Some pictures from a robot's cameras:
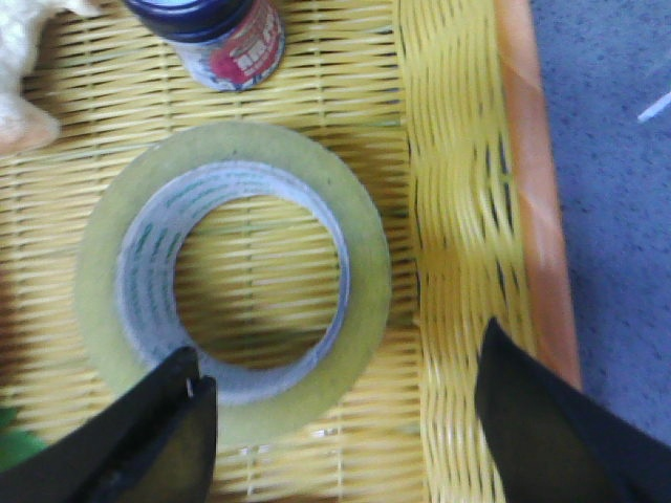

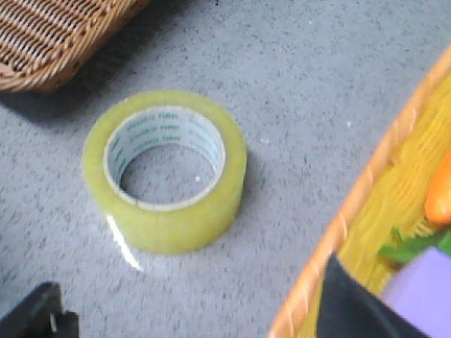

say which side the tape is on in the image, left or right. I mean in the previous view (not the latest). Left.
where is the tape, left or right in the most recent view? Left.
